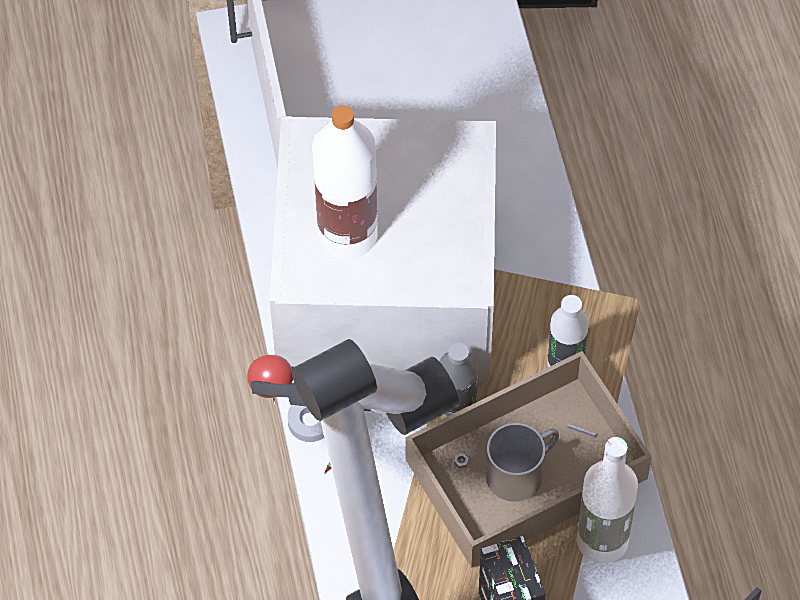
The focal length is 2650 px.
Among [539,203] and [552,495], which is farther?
[539,203]

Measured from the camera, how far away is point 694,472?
460.6 cm

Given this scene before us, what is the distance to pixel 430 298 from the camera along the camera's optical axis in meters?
3.819

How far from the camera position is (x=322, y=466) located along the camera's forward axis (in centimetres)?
393.6

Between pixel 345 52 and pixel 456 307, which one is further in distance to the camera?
pixel 345 52

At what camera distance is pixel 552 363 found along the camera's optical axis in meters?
3.988

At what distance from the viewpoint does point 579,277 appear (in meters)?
4.096

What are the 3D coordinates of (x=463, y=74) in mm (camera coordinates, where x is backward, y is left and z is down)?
(-4288, -103, -365)

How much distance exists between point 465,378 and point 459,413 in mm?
55

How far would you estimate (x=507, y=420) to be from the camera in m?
3.969

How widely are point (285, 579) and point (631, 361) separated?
740 millimetres

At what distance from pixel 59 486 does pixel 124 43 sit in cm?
94.3

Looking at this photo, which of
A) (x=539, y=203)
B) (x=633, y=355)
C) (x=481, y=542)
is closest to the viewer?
(x=481, y=542)

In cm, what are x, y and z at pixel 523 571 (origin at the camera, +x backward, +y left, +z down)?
(-368.0, -17.2, 37.8)

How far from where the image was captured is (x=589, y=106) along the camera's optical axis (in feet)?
16.372

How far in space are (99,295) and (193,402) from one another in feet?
0.928

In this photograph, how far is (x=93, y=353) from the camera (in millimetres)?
4730

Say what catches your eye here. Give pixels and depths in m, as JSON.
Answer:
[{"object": "mug", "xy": [517, 460], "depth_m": 3.931}]
